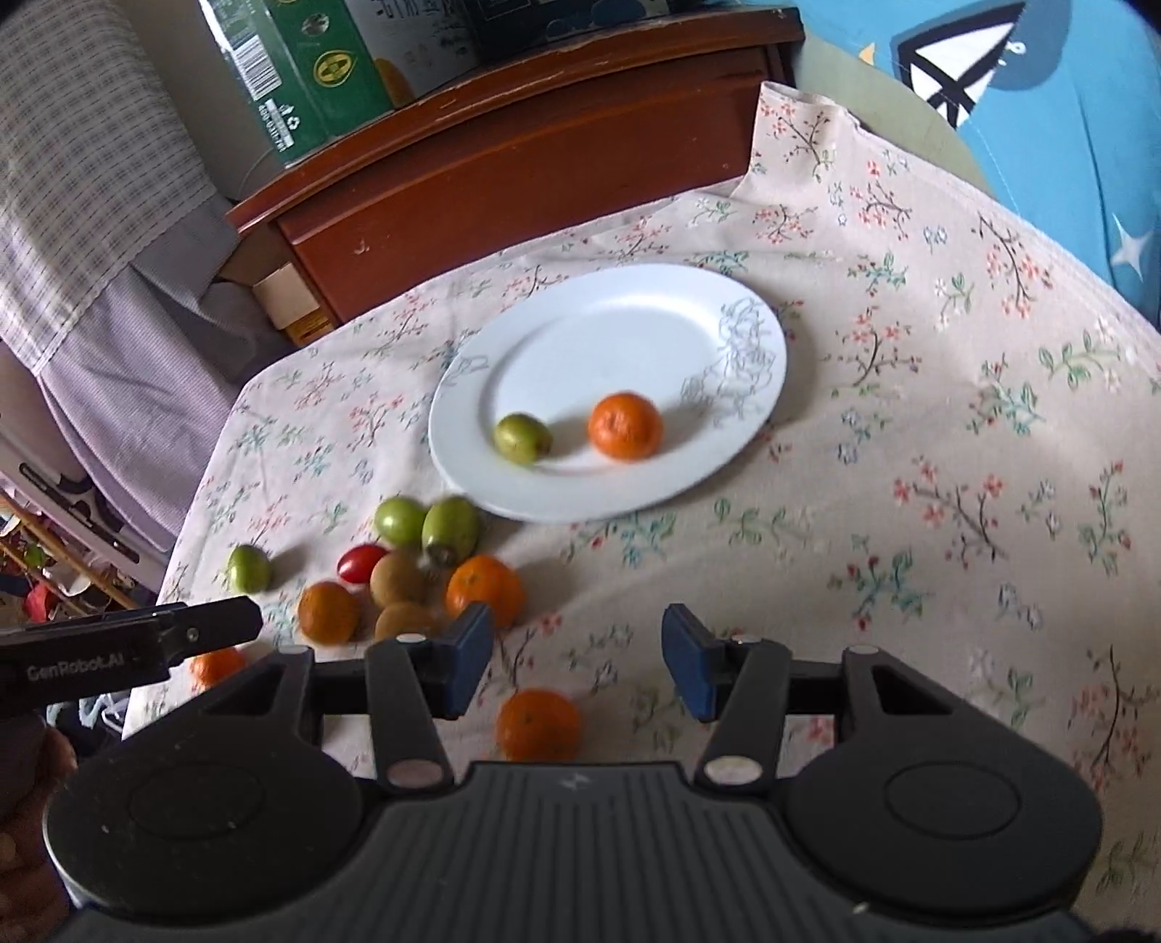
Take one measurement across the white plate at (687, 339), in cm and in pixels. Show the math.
True size ≈ 20.1 cm
Edge pixels: (431, 453), (782, 333)
Size in the image = √((782 - 431)² + (453 - 333)²) = 371 px
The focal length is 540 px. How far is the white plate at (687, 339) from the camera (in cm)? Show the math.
Depth = focal length × true size / size in the image = 540 × 20.1 / 371 = 29.3 cm
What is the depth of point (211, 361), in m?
0.545
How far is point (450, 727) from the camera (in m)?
0.202
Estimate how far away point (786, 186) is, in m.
0.353
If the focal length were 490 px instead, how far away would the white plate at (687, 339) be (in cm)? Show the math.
Depth = focal length × true size / size in the image = 490 × 20.1 / 371 = 26.5 cm
